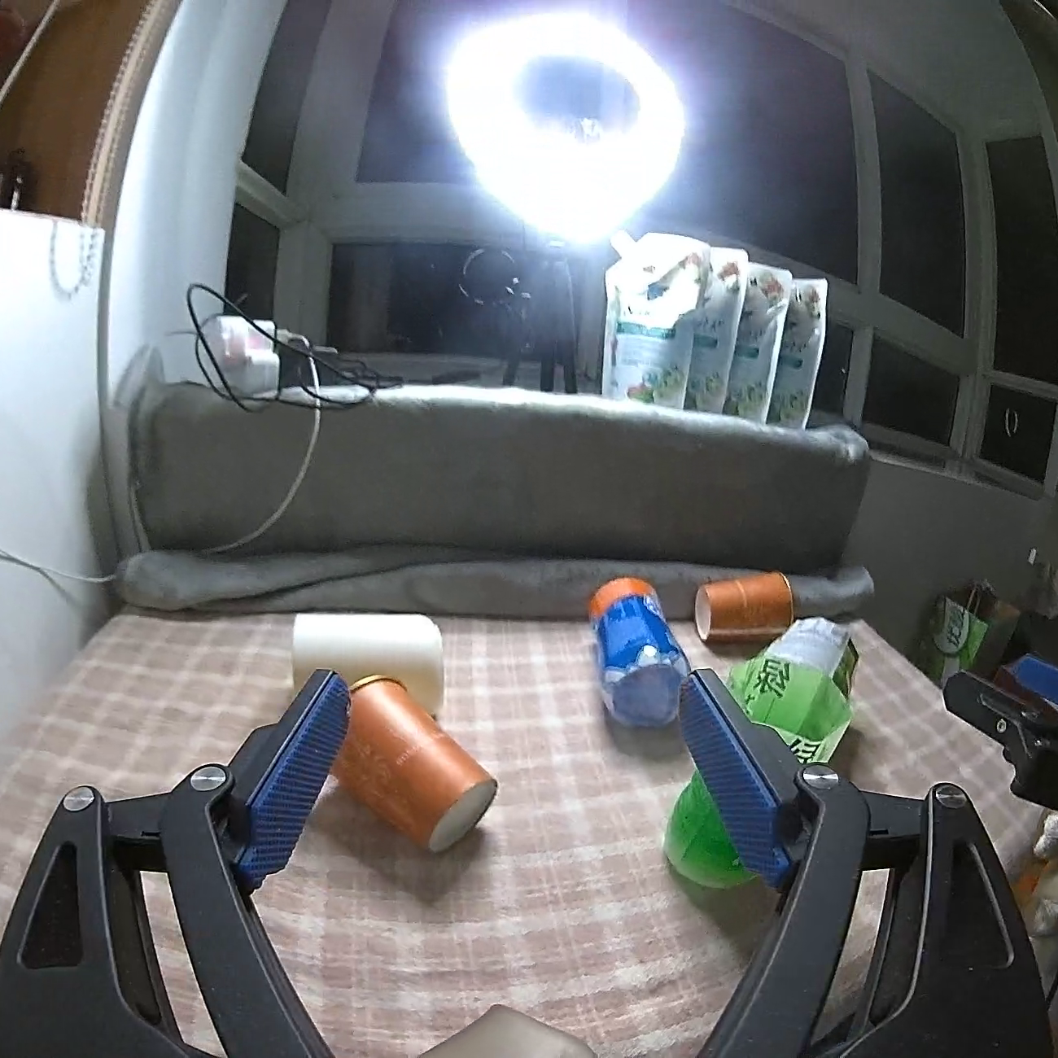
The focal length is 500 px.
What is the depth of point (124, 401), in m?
0.39
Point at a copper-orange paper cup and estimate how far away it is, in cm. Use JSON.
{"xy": [400, 762], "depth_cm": 22.1}
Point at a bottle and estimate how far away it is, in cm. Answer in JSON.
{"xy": [639, 655], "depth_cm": 32.1}
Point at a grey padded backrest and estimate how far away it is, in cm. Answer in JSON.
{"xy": [513, 472], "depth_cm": 46.1}
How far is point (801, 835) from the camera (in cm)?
6.2
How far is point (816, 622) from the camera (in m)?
0.34
